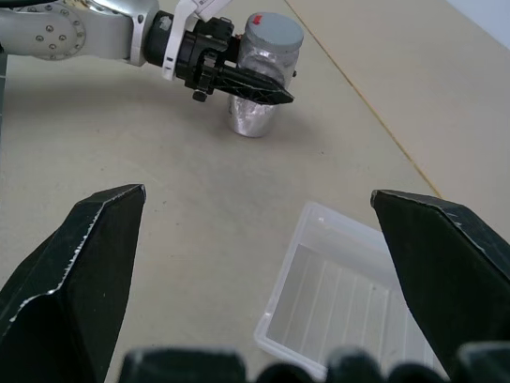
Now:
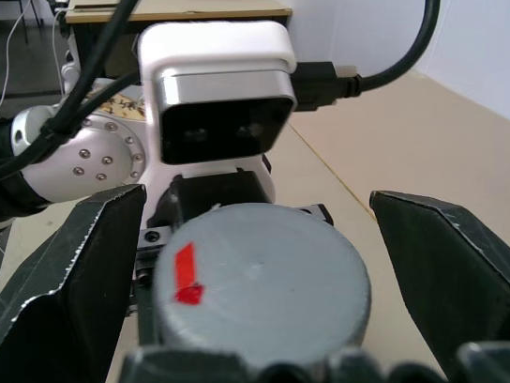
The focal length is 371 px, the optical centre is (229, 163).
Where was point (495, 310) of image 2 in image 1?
on the gripper
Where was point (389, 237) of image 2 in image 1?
on the gripper
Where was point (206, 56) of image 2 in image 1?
out of view
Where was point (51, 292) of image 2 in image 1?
on the gripper
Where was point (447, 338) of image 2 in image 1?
on the gripper
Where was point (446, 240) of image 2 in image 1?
on the gripper
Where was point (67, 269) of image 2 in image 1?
on the gripper
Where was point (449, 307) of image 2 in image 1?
on the gripper
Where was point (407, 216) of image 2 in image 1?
on the gripper
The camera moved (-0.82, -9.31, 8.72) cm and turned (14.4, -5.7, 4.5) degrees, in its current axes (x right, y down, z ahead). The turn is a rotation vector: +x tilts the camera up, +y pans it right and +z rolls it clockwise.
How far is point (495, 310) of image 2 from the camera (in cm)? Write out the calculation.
Match in image 1: it moves with the camera, so can't triangulate
Depth by eye ≈ 6.0 cm
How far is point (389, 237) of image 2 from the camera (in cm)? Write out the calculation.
Match in image 1: it moves with the camera, so can't triangulate
Depth by eye ≈ 9.1 cm
